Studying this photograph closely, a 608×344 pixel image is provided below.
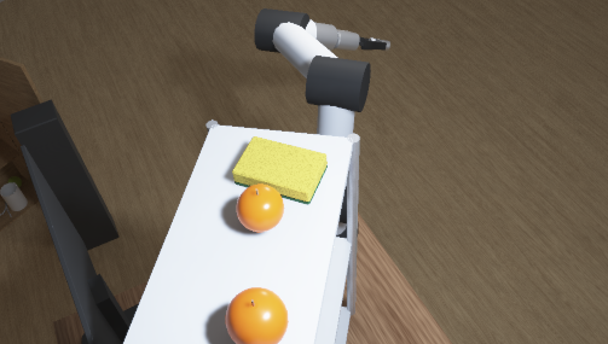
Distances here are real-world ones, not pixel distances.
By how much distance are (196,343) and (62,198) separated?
1737 mm

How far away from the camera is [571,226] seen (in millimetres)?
2424

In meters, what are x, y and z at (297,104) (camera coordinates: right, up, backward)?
(-0.036, 0.343, -2.967)

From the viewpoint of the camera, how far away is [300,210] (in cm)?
76.2

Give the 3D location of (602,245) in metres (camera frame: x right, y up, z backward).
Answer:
(1.135, -0.282, -2.362)

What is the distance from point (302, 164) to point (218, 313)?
8.83 inches

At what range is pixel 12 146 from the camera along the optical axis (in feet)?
8.044

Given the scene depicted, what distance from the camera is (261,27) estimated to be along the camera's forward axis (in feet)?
4.263

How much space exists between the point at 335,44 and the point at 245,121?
5.128ft

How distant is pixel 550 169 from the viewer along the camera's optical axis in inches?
102.90

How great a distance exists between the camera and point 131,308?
1261mm

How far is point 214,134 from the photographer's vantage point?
860 mm

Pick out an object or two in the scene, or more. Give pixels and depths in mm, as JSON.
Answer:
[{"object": "sponge", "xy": [281, 169], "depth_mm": 773}]

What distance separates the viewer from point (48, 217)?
0.919m
